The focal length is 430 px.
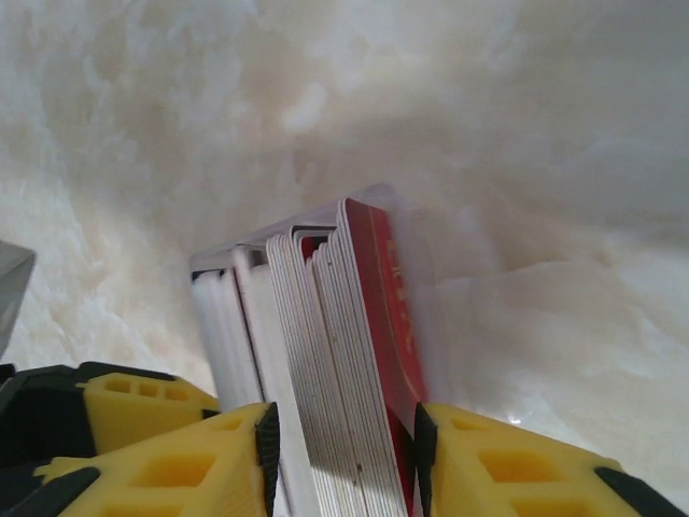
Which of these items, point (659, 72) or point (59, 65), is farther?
point (59, 65)

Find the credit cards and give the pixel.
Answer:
(355, 355)

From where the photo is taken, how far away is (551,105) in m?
0.131

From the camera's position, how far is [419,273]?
16.2 cm

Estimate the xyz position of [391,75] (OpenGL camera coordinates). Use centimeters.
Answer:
(1.8, 7.0, -15.9)

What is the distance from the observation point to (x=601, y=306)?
131 mm

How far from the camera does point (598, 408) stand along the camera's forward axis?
0.135 meters

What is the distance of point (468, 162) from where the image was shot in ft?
0.483

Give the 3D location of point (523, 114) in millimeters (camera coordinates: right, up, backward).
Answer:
(58, 48, -136)

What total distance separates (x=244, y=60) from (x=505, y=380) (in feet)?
0.580

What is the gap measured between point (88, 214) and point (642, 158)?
1.012ft

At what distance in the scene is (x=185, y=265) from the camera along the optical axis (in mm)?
237

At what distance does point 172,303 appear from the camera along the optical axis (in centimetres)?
24.8

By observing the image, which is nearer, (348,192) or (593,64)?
(593,64)

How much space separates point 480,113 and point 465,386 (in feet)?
0.321

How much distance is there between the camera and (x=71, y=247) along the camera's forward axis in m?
0.305

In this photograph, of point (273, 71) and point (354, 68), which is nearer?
point (354, 68)

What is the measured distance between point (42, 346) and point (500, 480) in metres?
0.398
